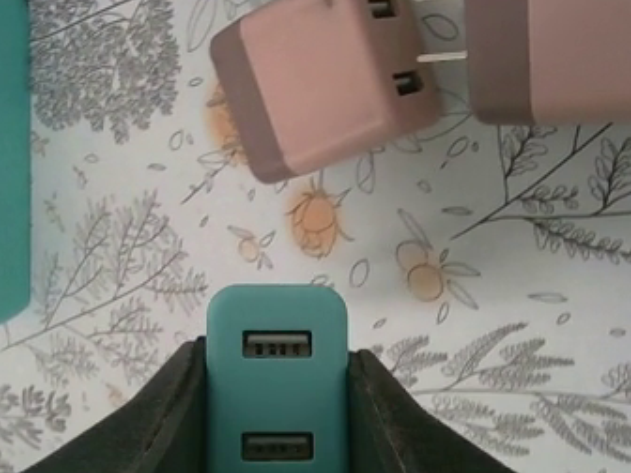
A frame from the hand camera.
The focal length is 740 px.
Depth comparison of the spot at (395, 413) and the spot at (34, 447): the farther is the spot at (34, 447).
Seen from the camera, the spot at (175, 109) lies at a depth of 24.0 cm.
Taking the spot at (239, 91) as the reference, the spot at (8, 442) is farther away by 20.7 cm.
